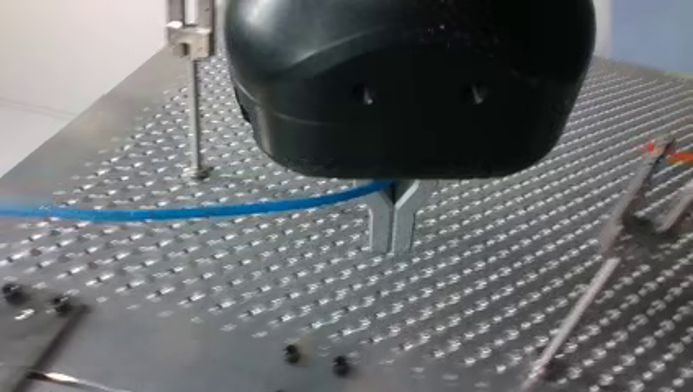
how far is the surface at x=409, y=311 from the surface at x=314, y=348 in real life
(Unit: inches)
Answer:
2.9
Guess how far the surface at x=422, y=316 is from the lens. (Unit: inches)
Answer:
13.4
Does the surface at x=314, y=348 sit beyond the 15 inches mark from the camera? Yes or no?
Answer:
no
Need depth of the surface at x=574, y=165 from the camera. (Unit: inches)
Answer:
20.8
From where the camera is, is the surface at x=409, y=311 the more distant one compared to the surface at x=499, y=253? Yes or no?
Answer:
no
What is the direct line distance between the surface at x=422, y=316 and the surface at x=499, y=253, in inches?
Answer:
4.0
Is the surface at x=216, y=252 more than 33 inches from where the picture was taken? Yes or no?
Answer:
no
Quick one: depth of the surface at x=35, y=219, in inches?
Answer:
13.9
